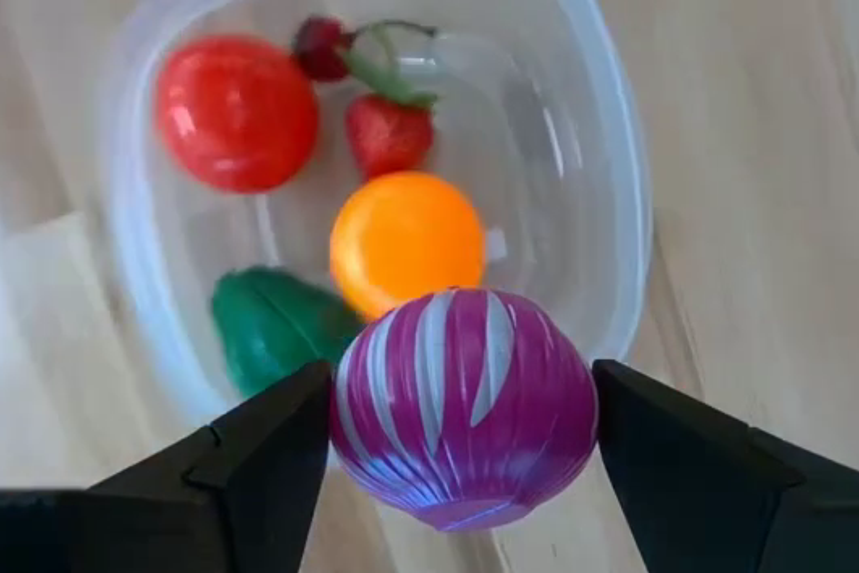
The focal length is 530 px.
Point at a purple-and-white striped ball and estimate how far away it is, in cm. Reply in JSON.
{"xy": [463, 407], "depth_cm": 8.4}
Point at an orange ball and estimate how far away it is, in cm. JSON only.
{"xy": [406, 243], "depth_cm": 16.7}
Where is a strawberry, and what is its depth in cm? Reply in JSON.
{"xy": [387, 133], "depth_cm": 18.7}
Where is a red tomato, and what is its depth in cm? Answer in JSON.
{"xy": [233, 112], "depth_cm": 17.2}
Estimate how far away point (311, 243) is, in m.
0.22
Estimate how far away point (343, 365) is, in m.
0.10
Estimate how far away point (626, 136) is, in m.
0.20
